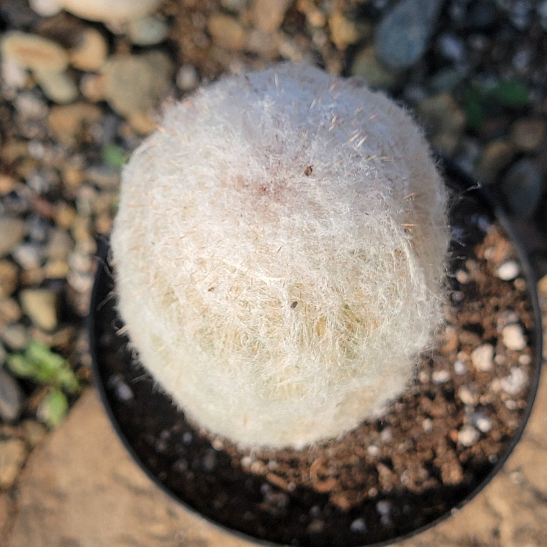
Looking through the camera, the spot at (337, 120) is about 0.14 metres away.
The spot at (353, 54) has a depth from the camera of 0.22 metres.
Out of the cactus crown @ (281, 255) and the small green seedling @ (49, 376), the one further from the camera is the small green seedling.
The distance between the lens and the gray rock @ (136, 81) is 0.22 metres.
